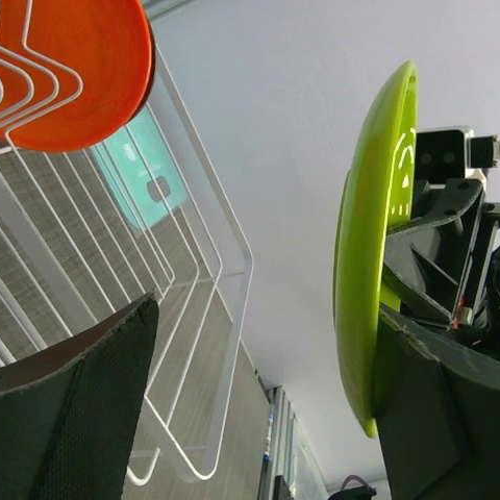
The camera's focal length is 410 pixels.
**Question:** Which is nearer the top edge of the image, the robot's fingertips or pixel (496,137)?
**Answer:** pixel (496,137)

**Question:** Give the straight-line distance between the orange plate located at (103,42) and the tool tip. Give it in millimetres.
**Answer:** 250

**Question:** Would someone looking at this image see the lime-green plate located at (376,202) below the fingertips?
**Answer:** no

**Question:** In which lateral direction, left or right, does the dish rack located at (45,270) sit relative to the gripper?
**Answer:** left

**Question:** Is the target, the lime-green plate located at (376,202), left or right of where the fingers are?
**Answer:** right

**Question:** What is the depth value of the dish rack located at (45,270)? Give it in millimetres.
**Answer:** 169

